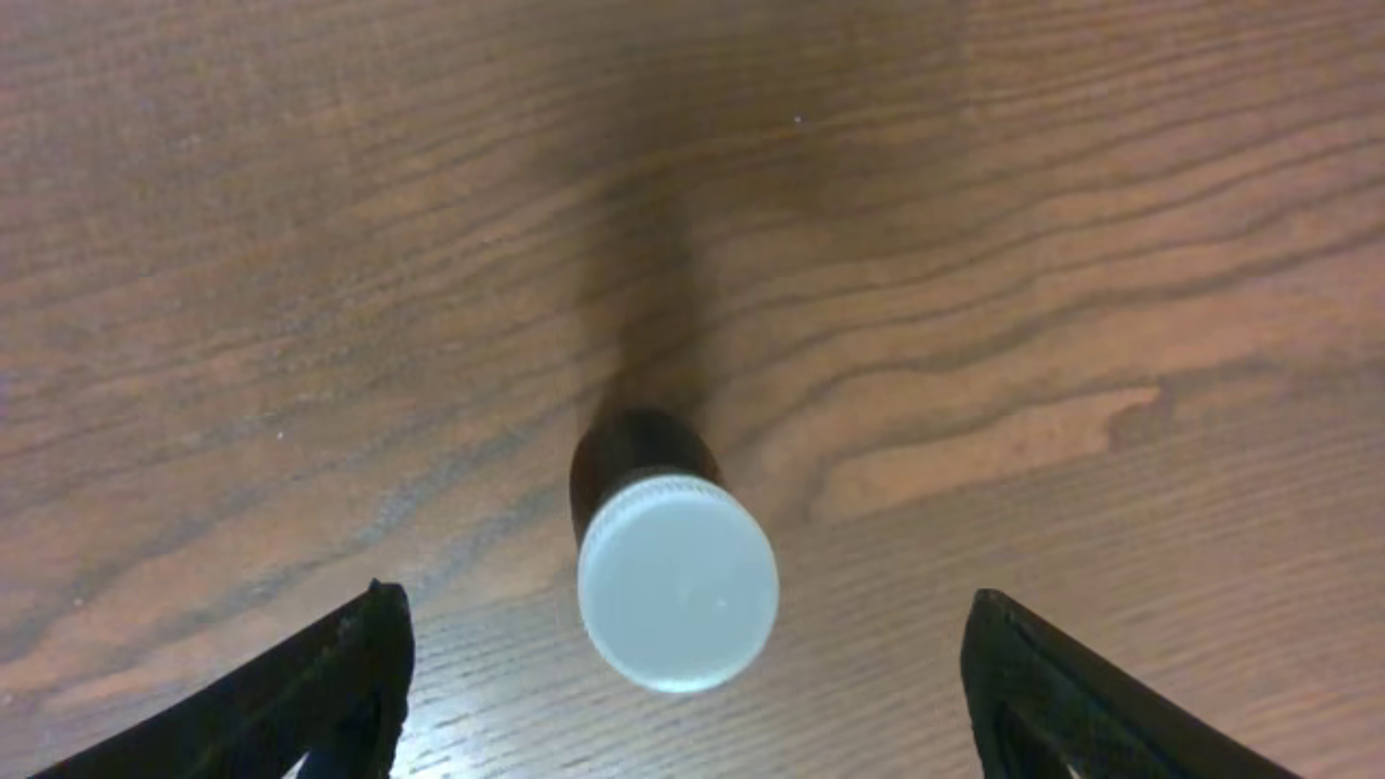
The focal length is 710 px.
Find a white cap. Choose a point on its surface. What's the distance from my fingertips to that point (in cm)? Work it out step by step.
Where the fingertips would meet: pixel (684, 644), depth ≈ 9.5 cm
White cap: pixel (676, 561), depth ≈ 10.2 cm
Forward = object depth − fingertip depth = 10.2 − 9.5 = 0.7 cm
Right of the fingertips ≈ -0.1 cm
Down from the fingertips ≈ -0.9 cm
Straight-line distance = √(forward² + right² + down²) = √(0.7² + (-0.1)² + (-0.9)²) = 1.1 cm
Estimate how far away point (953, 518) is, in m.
0.223
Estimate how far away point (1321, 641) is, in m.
0.236
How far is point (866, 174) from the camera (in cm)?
22.2
